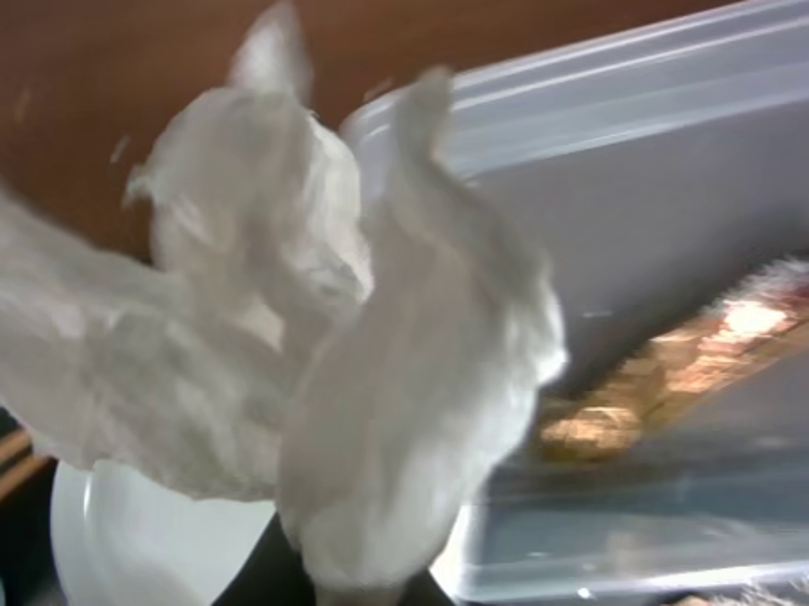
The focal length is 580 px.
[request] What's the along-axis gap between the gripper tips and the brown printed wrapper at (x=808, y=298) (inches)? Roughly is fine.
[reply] 6 inches
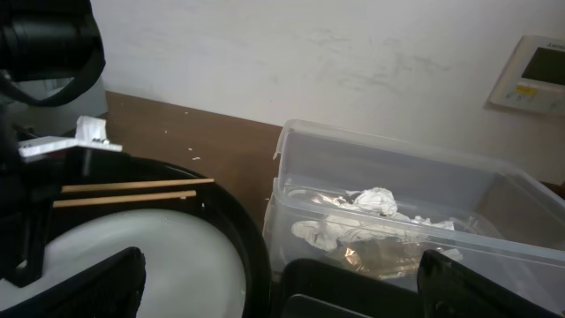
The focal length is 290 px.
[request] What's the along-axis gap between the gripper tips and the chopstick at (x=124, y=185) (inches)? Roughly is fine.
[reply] 9 inches
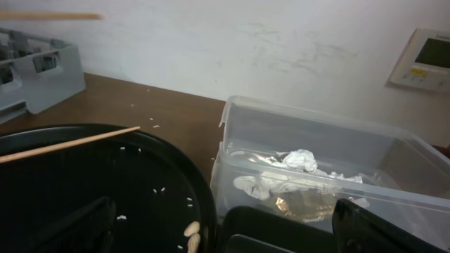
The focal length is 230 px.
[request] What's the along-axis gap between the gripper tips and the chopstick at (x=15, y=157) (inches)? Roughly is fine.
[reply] 8 inches
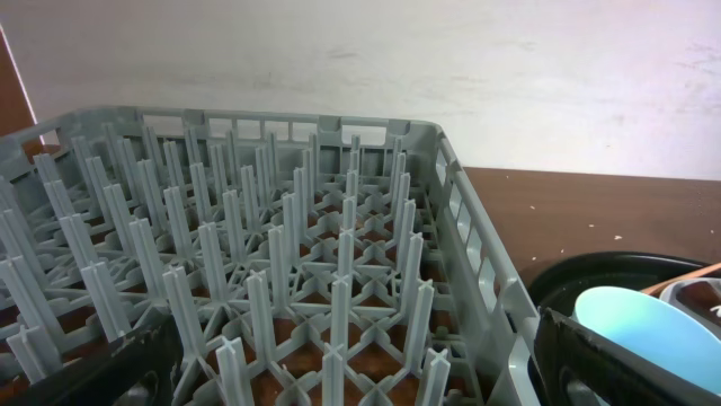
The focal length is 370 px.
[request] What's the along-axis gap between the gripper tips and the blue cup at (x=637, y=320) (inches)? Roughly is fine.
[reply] 4 inches
